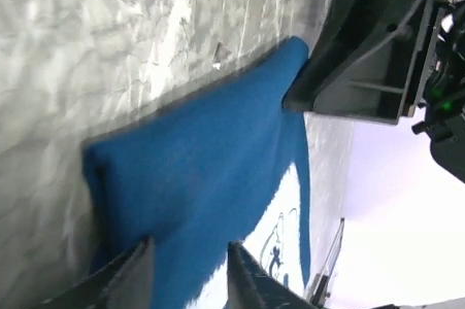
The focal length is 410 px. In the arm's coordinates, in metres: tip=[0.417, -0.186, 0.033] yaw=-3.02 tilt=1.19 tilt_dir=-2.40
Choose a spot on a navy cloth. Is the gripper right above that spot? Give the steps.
Navy cloth: at (190, 180)
Spot straight below the gripper: (163, 243)
Gap right in the picture ~ 0.018 m
Gap up in the picture ~ 0.021 m
Picture right, in the arm's axes = (cos(yaw), sin(yaw)) = (cos(-3.02), sin(-3.02)) = (-0.993, -0.121)
Picture up, in the arm's axes = (-sin(yaw), cos(yaw)) = (0.121, -0.993)
Move = gap right * picture right + gap up * picture up = 0.018 * (-0.993, -0.121) + 0.021 * (0.121, -0.993) = (-0.015, -0.023) m
New position = tip + move = (0.417, -0.186) + (-0.015, -0.023) = (0.402, -0.209) m
Distance to move = sqrt((-0.015)**2 + (-0.023)**2) = 0.027 m
Lined up (within 0.02 m)? 0.027 >= 0.02, so no
